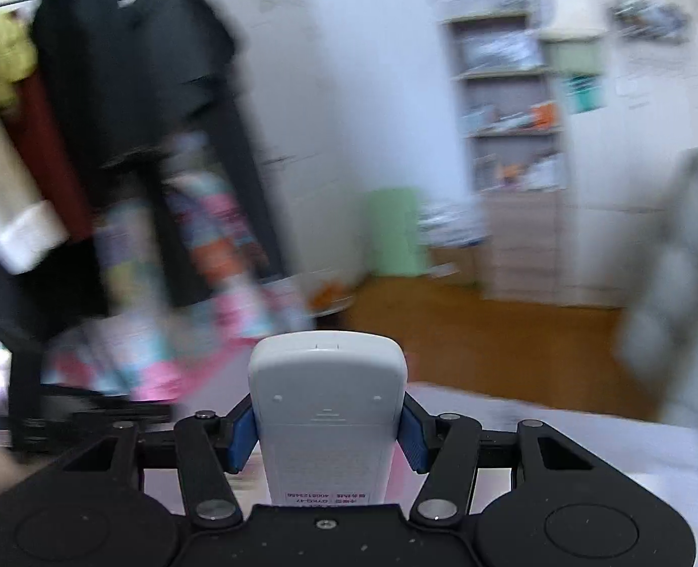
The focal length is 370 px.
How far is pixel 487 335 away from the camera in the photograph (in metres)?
1.762

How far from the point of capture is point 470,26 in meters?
1.497

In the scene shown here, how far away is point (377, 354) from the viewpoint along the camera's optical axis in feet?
0.359

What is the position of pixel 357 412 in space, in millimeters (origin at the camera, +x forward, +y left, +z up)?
(113, -3, -40)

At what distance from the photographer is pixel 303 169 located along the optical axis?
6.745 ft

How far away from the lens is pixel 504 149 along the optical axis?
1851mm

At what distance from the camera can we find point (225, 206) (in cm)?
107.6

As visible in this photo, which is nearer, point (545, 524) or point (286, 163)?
point (545, 524)

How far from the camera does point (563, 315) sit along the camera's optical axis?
1760 mm

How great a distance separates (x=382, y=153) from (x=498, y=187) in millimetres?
819

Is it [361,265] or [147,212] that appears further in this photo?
[361,265]

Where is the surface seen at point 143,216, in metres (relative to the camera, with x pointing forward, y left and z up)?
(0.944, 0.573, 0.200)

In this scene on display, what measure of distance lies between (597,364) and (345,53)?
2239mm

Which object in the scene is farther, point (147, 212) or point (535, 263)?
point (535, 263)

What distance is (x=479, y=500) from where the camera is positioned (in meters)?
0.282

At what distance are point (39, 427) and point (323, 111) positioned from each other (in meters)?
2.346

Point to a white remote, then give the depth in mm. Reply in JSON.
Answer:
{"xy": [326, 400], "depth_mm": 111}

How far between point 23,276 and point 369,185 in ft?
7.336
